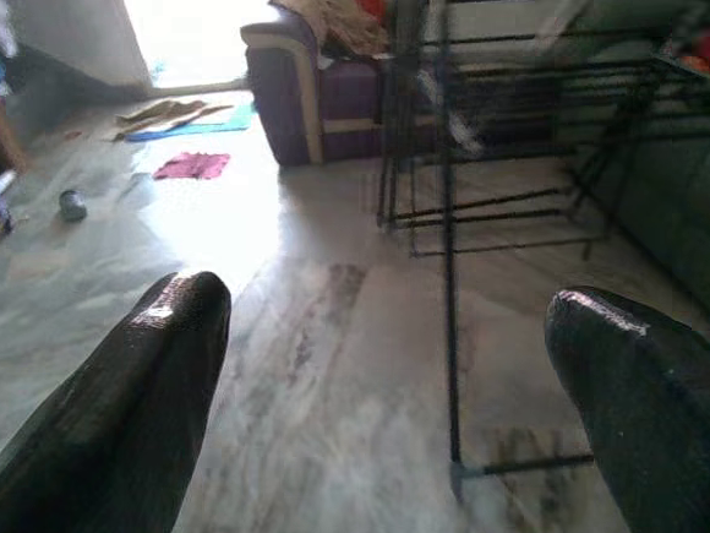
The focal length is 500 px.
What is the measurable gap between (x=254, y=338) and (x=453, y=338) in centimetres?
54.7

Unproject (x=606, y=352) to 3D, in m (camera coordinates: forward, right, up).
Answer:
(0.081, 0.041, -0.014)

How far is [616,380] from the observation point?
7.8 centimetres

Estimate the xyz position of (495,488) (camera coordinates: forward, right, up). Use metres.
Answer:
(0.832, 0.236, -0.373)

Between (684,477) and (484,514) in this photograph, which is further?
(484,514)

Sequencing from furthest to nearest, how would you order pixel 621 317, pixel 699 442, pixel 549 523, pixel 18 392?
pixel 18 392
pixel 549 523
pixel 621 317
pixel 699 442

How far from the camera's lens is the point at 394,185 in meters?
1.256

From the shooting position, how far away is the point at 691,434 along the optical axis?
61 millimetres

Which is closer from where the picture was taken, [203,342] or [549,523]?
[203,342]

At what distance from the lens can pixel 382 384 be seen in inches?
40.05

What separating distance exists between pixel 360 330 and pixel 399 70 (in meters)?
0.557

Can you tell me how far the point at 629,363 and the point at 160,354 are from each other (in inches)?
2.70

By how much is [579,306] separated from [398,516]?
819mm

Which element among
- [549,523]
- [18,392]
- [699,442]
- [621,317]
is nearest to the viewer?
[699,442]

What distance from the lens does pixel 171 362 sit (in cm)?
7.1

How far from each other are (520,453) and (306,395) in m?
0.419

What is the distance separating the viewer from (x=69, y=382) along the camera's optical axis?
0.065 m

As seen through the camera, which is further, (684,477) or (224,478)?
(224,478)

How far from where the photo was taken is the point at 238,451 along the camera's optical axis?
3.009 ft

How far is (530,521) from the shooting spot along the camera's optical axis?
78.6cm

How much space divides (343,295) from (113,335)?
1.168m

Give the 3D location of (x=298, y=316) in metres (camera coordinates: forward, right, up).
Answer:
(1.189, -0.135, -0.119)

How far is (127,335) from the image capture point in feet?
0.235
